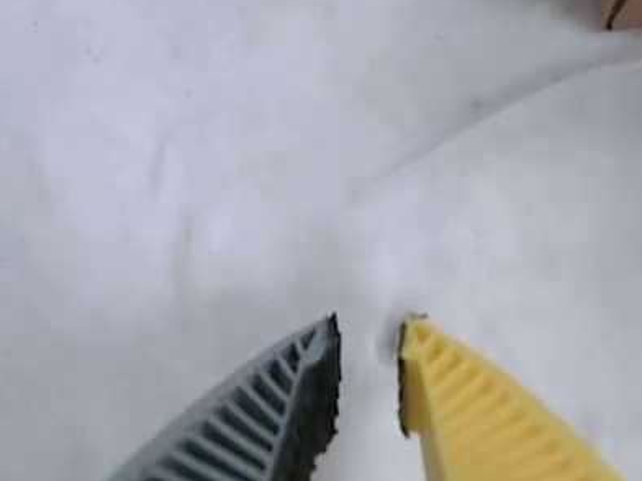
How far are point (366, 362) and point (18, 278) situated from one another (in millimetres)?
81

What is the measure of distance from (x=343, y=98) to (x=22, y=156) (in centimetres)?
7.7

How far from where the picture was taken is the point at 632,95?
6.61 inches

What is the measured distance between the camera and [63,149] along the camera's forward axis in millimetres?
182

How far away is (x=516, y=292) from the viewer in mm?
164

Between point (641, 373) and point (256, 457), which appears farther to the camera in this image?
point (641, 373)

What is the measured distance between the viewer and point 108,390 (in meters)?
0.17

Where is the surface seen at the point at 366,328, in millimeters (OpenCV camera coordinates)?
(10, 20, 167)

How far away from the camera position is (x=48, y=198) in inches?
7.07

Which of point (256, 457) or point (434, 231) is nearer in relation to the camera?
point (256, 457)

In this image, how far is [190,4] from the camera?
18.5cm

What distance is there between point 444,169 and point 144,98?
0.07 metres

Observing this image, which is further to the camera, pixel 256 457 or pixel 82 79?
pixel 82 79

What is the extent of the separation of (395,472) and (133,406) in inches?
2.32

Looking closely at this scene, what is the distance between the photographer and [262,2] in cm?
18.3

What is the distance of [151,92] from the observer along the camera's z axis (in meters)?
0.18

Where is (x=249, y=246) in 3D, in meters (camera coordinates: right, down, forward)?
(-0.016, 0.001, 0.172)

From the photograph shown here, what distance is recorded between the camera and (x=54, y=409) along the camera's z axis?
0.17 m

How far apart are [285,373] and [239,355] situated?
0.05 metres

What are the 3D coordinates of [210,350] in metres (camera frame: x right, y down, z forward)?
(-0.024, 0.024, 0.168)

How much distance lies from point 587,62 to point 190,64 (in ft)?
0.31
